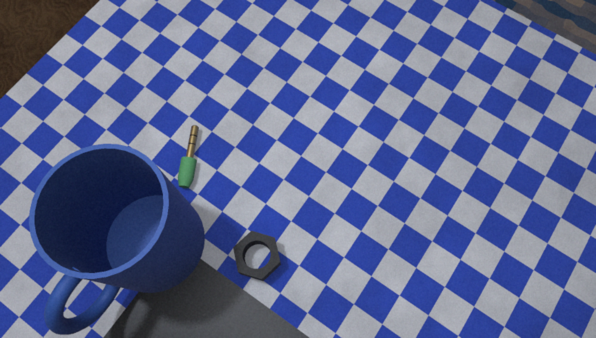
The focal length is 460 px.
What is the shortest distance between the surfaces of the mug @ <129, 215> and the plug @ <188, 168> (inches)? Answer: 0.3
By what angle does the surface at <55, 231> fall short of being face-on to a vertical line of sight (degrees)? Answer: 90
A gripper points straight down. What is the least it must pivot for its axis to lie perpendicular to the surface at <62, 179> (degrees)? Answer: 90
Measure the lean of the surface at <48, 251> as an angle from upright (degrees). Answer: 1
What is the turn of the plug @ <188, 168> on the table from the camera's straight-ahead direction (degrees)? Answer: 6
